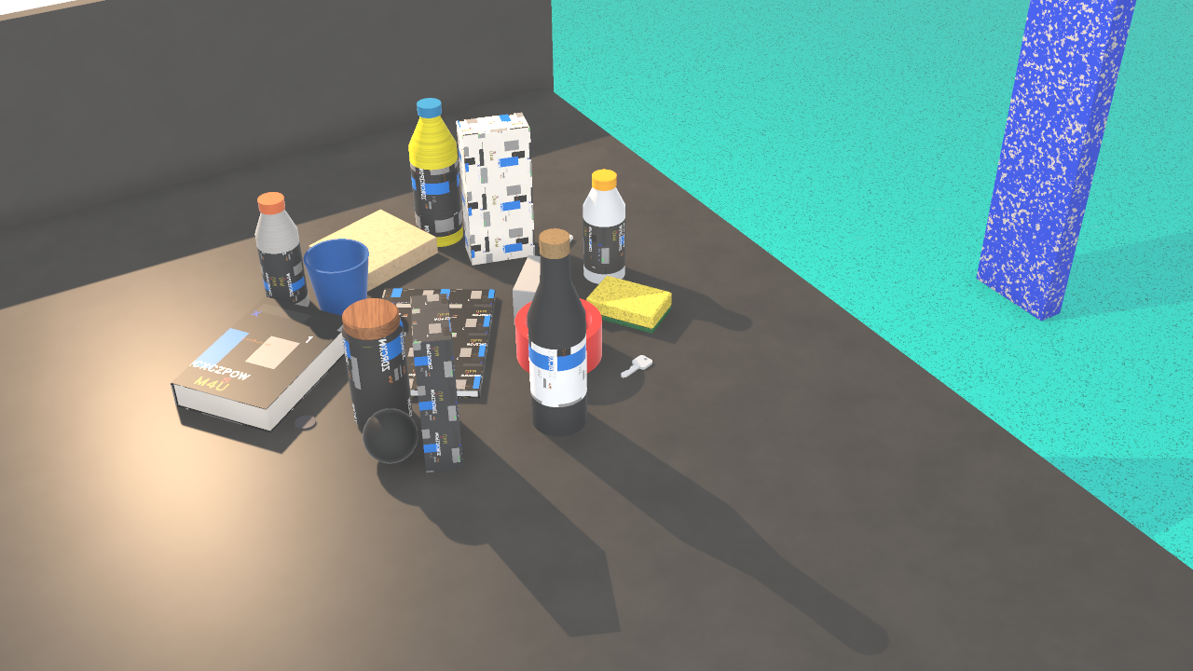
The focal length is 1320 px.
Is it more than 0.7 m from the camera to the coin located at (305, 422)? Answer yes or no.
Yes.
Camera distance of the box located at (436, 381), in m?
1.3
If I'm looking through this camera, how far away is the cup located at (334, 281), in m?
1.5
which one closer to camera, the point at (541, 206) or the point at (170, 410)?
point at (170, 410)
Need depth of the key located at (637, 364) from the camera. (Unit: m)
1.5
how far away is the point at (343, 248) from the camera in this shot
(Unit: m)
1.6
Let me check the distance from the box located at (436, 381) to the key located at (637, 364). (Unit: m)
0.3
